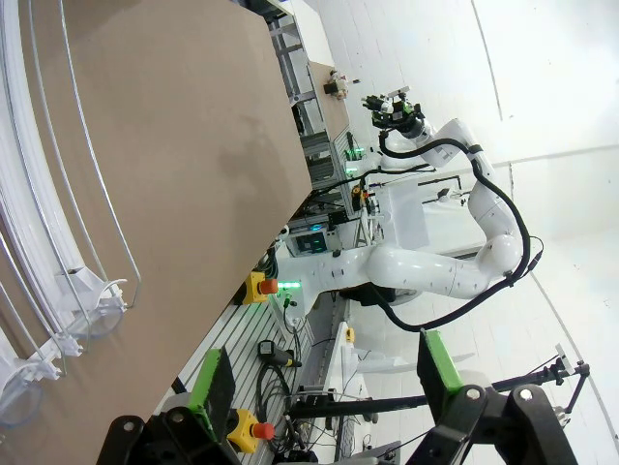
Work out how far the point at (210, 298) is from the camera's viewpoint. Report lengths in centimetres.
about 51.3cm

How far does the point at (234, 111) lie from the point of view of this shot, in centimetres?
about 68.7cm

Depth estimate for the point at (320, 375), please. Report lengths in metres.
about 1.218m

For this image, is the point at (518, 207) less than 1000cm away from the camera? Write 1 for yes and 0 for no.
1

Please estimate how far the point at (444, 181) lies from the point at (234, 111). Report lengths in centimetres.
about 360.4cm

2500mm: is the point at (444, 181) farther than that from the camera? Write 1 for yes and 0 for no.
1

